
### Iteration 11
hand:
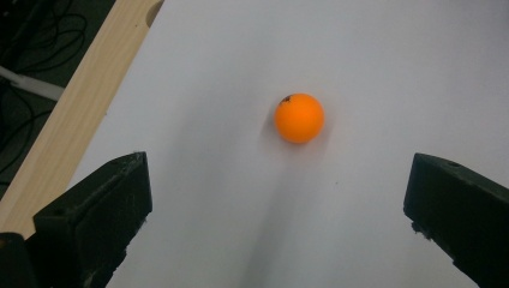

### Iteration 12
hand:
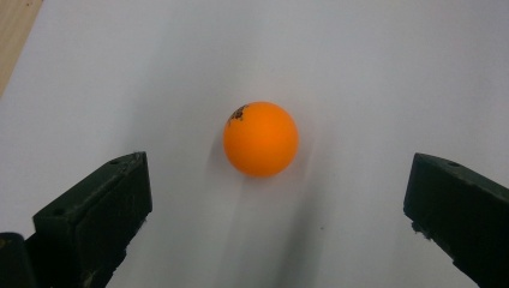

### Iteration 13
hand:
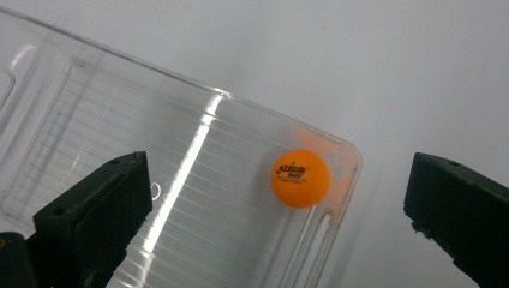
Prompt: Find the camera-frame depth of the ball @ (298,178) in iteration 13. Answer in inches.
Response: 6.2 inches

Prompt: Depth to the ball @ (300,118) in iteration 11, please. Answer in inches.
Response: 7.8 inches

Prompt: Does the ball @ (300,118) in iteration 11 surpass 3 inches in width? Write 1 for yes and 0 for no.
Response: 0

